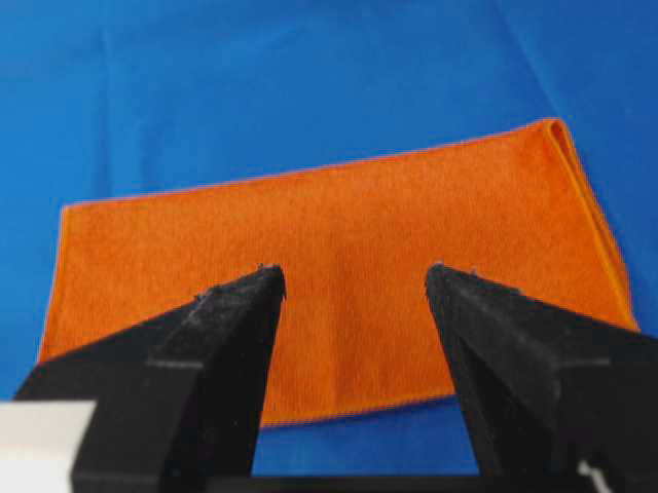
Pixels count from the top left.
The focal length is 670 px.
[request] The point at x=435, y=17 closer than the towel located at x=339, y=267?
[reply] No
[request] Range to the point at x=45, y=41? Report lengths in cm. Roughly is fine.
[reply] Close to 50 cm.
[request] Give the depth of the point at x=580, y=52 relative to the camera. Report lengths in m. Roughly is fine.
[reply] About 0.43 m from the camera.
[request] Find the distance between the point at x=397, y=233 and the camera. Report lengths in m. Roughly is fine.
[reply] Looks like 0.36 m.
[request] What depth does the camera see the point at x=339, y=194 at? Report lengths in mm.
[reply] The depth is 374 mm.
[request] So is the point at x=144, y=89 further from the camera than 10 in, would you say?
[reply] Yes
